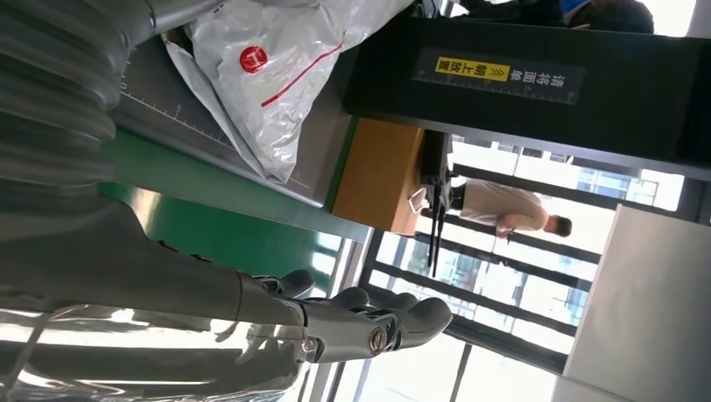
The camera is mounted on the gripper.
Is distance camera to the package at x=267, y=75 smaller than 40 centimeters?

Yes

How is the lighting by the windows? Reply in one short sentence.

The windows are very bright and overexposed.

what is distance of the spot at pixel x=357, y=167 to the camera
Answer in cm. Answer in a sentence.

I'd say 63.3 centimeters.

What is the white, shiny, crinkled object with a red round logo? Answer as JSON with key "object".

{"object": "plastic bag"}

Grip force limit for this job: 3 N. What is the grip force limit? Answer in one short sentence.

The grip force limit is 3 N.

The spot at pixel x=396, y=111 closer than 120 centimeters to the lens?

Yes

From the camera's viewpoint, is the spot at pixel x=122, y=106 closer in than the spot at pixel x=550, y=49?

Yes

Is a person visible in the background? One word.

Yes

